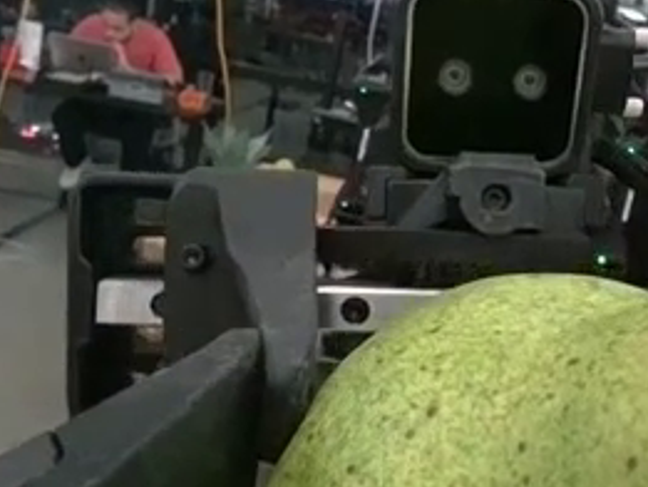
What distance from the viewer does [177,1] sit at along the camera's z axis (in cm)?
456.3

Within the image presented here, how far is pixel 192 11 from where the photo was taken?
15.025ft

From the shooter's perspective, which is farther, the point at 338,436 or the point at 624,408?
the point at 338,436

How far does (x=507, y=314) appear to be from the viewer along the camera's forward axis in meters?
0.09

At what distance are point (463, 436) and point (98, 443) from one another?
0.04 meters

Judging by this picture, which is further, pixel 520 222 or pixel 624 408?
pixel 520 222

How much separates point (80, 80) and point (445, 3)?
4.36 m

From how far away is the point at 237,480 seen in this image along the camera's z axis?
0.10 m

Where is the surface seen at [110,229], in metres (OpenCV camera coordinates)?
(-0.046, -0.003, 0.190)

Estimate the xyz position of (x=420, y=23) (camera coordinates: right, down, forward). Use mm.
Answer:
(23, -52, 189)

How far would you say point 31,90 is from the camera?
4.44m

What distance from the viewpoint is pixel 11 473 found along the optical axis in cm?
7.2

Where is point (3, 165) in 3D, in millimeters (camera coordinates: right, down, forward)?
(-1650, -415, 4559)

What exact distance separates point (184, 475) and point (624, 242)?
13.7cm

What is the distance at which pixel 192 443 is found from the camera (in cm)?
8.6

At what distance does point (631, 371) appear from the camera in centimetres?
7.2

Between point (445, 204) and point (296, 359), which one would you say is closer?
point (296, 359)

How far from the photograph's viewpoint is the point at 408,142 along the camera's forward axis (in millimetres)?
198

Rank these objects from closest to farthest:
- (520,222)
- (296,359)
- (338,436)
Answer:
(338,436) → (296,359) → (520,222)

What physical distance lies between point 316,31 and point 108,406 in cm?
470.2

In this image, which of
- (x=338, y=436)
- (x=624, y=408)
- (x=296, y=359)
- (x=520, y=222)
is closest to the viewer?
(x=624, y=408)

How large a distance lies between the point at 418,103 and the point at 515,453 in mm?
129
